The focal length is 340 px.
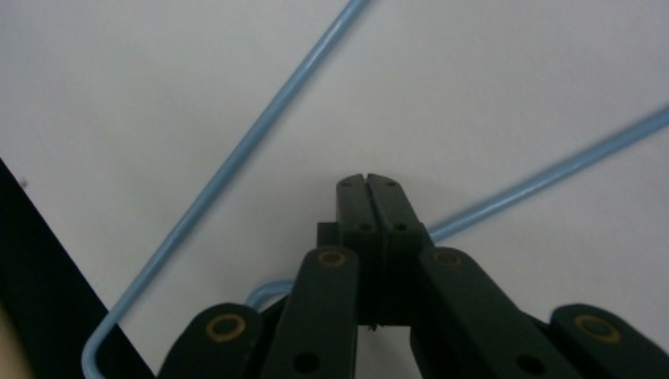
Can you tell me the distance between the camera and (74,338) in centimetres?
18.4

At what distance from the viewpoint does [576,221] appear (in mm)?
101

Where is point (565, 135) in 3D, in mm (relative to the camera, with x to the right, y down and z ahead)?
(70, -16, 103)

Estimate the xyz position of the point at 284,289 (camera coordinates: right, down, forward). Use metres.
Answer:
(-0.016, 0.034, 0.114)

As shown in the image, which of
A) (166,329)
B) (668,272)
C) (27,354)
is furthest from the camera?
(27,354)

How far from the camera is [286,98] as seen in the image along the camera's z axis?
0.12 metres

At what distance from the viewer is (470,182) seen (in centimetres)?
10.7

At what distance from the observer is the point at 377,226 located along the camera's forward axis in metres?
0.07

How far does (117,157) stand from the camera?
0.13m

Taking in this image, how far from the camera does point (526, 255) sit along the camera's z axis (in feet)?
0.34

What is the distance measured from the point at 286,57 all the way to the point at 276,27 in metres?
0.01

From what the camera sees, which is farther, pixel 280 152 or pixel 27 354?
pixel 27 354

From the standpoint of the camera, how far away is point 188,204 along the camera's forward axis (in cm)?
12.3

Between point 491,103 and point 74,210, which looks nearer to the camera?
point 491,103

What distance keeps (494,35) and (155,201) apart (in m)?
0.13

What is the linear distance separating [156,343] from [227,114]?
8.6 cm
